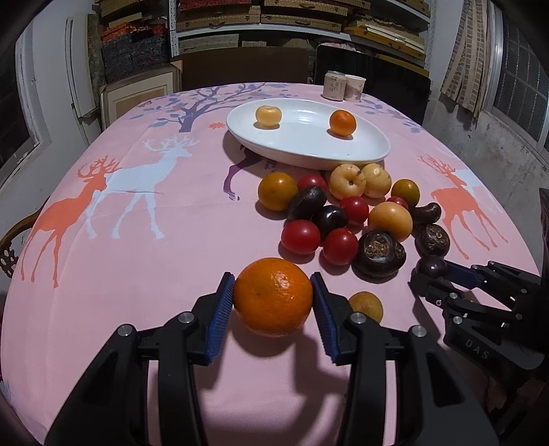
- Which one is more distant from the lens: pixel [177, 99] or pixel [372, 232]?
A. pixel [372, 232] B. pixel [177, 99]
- B.
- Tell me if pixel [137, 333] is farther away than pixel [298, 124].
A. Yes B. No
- B.
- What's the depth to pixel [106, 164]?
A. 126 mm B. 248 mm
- B.
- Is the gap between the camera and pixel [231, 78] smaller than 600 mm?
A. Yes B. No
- B.
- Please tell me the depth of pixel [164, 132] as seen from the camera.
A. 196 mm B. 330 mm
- B.
